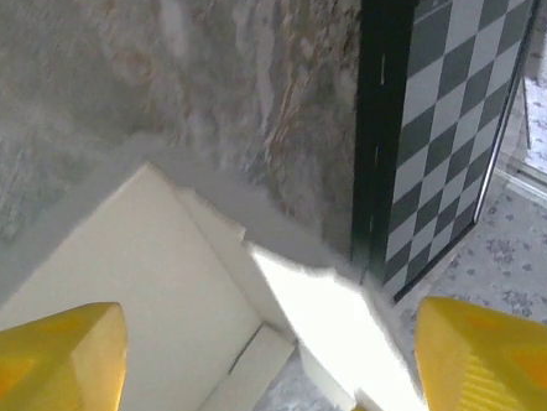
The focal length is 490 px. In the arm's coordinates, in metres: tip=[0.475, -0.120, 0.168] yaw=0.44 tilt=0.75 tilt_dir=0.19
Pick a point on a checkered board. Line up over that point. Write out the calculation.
Checkered board: at (443, 98)
Where the gripper would land: (7, 69)
Offset right in the picture ~ 0.271 m
Offset up in the picture ~ -0.099 m
Picture right, in the arm's axes = (cos(yaw), sin(yaw)) = (cos(0.44), sin(0.44)) = (0.905, 0.426)
Picture up, in the arm's axes = (-sin(yaw), cos(yaw)) = (-0.426, 0.905)
Move = offset right * picture right + offset up * picture up = 0.271 * (0.905, 0.426) + (-0.099) * (-0.426, 0.905) = (0.287, 0.026) m
Target = tip + move = (0.475, -0.120) + (0.287, 0.026) = (0.762, -0.094) m
Distance to move = sqrt(0.287**2 + 0.026**2) = 0.288 m
Already lined up (within 0.02 m)? 0.288 >= 0.02, so no
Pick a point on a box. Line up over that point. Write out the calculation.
Box: at (220, 284)
Where the gripper would land: (7, 69)
Offset right in the picture ~ 0.078 m
Offset up in the picture ~ -0.175 m
Picture right, in the arm's axes = (cos(yaw), sin(yaw)) = (cos(0.44), sin(0.44)) = (0.905, 0.426)
Picture up, in the arm's axes = (-sin(yaw), cos(yaw)) = (-0.426, 0.905)
Move = offset right * picture right + offset up * picture up = 0.078 * (0.905, 0.426) + (-0.175) * (-0.426, 0.905) = (0.145, -0.125) m
Target = tip + move = (0.475, -0.120) + (0.145, -0.125) = (0.620, -0.245) m
Distance to move = sqrt(0.145**2 + (-0.125)**2) = 0.191 m
Already lined up (within 0.02 m)? 0.191 >= 0.02, so no
